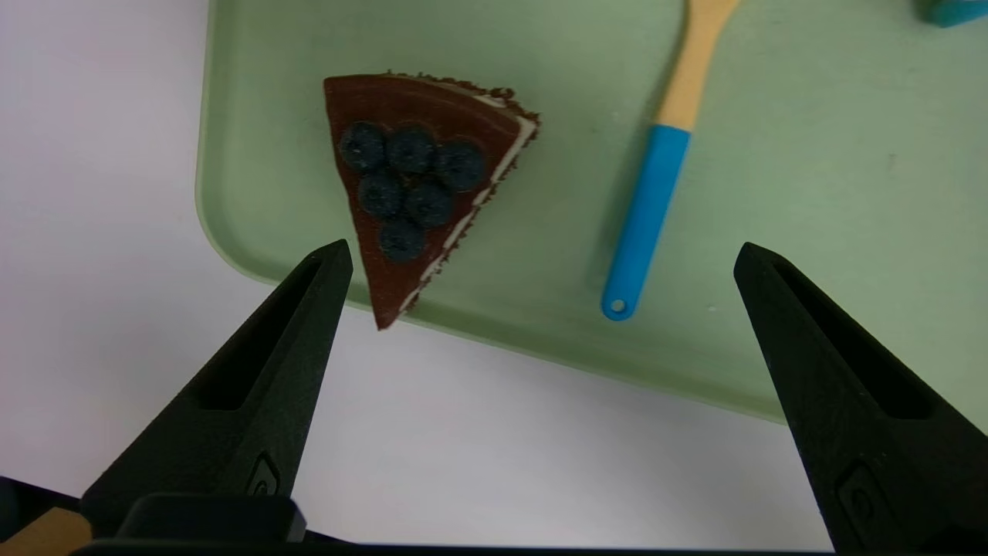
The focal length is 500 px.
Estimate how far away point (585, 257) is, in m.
0.216
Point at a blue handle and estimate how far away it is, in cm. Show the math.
Pixel: (670, 140)
Edges: (615, 320), (673, 127)
Size in the image = sqrt((673 - 615)^2 + (320 - 127)^2) = 202 px
Actual size: about 7.7 cm
Distance from the camera = focal length * actual size / size in the image = 500 * 7.7 / 202 = 19.1 cm
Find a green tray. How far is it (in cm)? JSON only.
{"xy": [835, 174], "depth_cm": 19.7}
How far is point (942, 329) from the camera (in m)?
0.209
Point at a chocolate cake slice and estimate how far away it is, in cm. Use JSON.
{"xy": [434, 133], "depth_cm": 16.5}
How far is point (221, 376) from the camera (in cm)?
7.8
